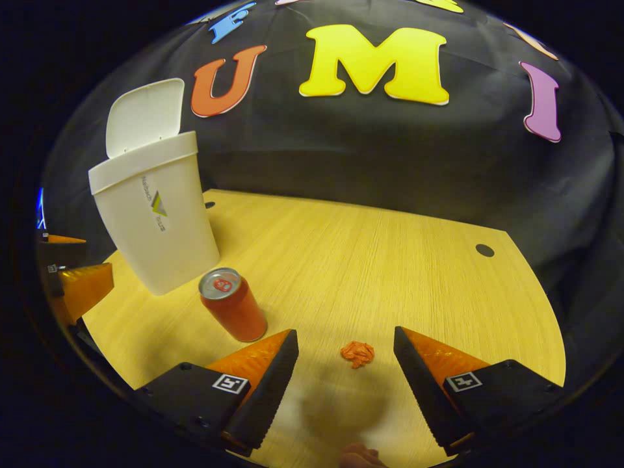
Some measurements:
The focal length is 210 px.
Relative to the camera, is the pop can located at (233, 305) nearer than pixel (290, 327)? yes
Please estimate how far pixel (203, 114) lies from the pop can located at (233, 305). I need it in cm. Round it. 73 centimeters
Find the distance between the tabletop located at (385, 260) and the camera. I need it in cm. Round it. 39 centimeters
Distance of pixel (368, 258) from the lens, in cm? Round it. 40 centimeters
